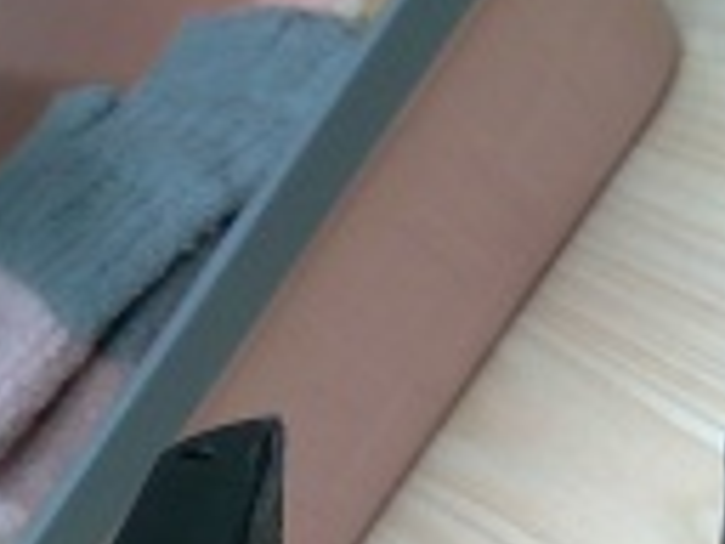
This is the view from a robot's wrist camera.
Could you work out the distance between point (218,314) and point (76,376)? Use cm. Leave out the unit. 6.3
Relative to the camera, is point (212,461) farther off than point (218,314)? no
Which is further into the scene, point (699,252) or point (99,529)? point (699,252)
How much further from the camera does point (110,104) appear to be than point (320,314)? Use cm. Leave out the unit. 8.9
